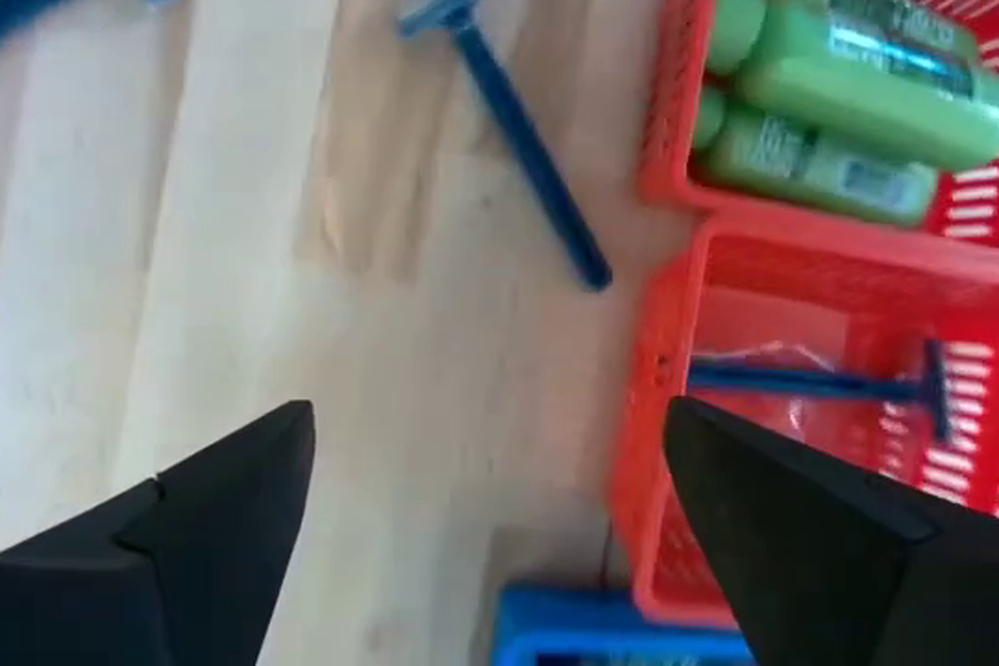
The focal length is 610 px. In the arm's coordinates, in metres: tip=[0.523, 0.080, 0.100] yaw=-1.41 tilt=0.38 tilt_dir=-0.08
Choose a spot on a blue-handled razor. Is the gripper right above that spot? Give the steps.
Blue-handled razor: at (820, 385)
Where the gripper would land: (449, 384)
Error right in the image ~ 0.141 m
Error up in the image ~ -0.001 m
Image right, in the arm's axes = (cos(yaw), sin(yaw)) = (cos(-1.41), sin(-1.41)) = (0.160, -0.987)
Image up, in the arm's axes = (-sin(yaw), cos(yaw)) = (0.987, 0.160)
Move = error right * image right + error up * image up = 0.141 * (0.160, -0.987) + (-0.001) * (0.987, 0.160) = (0.022, -0.139) m
New position = tip + move = (0.523, 0.080) + (0.022, -0.139) = (0.545, -0.059) m
Length of the move = sqrt(0.022**2 + (-0.139)**2) = 0.141 m
Lined up (within 0.02 m)? 0.141 >= 0.02, so no
